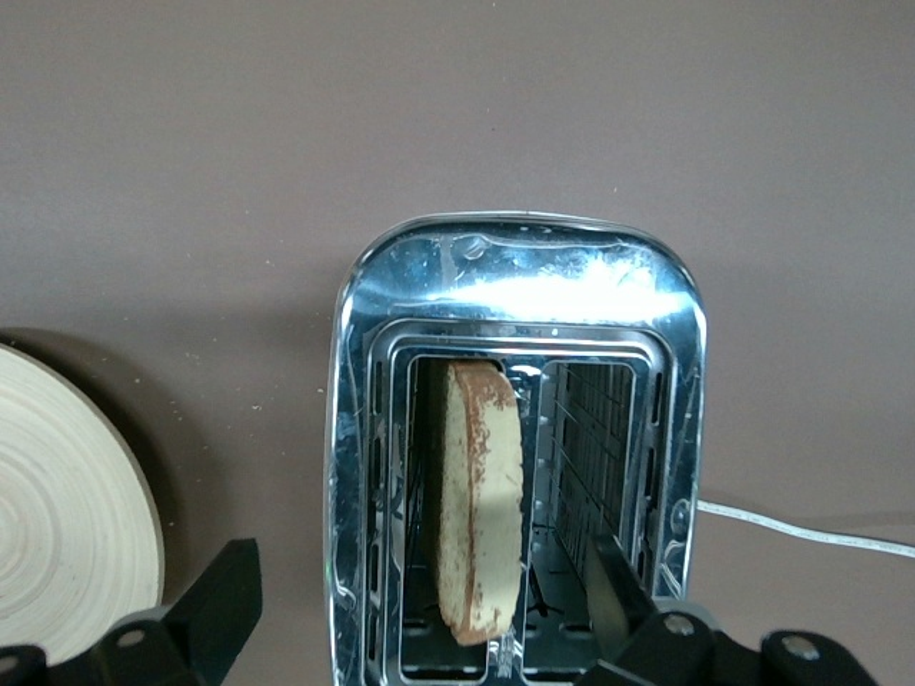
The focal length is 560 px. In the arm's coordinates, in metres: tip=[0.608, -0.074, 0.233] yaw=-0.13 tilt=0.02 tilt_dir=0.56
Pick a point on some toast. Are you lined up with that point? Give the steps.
Toast: at (479, 500)
Going straight down, the gripper lands at: (431, 471)
Offset right in the picture ~ 0.017 m
Offset up in the picture ~ 0.007 m, ignoring height (the point only appears below the landing spot because of the viewpoint)
Picture right, in the arm's axes = (cos(yaw), sin(yaw)) = (cos(-0.13), sin(-0.13)) = (0.992, -0.130)
Picture up, in the arm's axes = (-sin(yaw), cos(yaw)) = (0.130, 0.992)
Move = offset right * picture right + offset up * picture up = 0.017 * (0.992, -0.130) + 0.007 * (0.130, 0.992) = (0.018, 0.005) m
Target = tip + move = (0.608, -0.074) + (0.018, 0.005) = (0.626, -0.069) m
Distance to move = sqrt(0.018**2 + 0.005**2) = 0.019 m
Lined up (within 0.02 m)? 0.019 < 0.02, so yes
